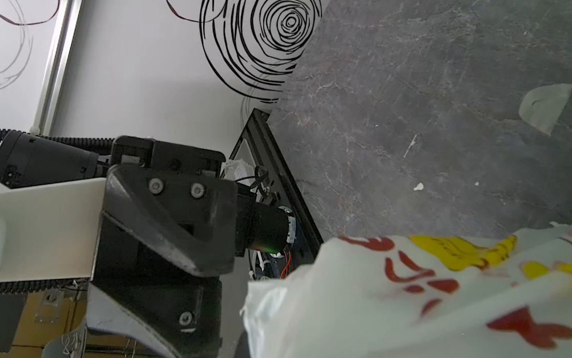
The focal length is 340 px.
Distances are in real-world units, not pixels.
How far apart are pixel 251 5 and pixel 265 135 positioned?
0.230 m

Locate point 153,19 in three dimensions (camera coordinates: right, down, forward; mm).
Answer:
(-241, -269, 579)

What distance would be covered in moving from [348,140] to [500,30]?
0.646 ft

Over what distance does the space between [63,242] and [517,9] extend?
0.382 meters

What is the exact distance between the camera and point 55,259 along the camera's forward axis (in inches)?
6.13

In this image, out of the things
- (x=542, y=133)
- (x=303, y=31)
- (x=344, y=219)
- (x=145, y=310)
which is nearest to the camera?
(x=145, y=310)

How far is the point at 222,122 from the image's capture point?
0.735 metres

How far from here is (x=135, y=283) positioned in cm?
16.8

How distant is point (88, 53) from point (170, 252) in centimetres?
60.2

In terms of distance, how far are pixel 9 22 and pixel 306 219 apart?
56.8 centimetres

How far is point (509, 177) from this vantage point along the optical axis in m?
0.286

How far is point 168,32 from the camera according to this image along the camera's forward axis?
599 millimetres

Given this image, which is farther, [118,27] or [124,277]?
[118,27]

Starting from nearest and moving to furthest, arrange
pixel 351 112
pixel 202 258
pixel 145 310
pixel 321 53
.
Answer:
pixel 202 258 → pixel 145 310 → pixel 351 112 → pixel 321 53

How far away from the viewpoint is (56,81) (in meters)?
0.567

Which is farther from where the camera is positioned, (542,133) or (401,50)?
(401,50)

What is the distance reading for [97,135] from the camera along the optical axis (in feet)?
2.185

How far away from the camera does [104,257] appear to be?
164 mm

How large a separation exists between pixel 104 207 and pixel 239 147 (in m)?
0.609

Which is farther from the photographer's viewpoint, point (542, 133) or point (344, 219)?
point (344, 219)

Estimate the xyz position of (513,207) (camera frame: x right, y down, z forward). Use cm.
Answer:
(17.3, 1.9, 28.0)

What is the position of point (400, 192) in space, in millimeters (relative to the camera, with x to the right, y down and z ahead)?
(118, 11, 370)

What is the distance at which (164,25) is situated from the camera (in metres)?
0.590
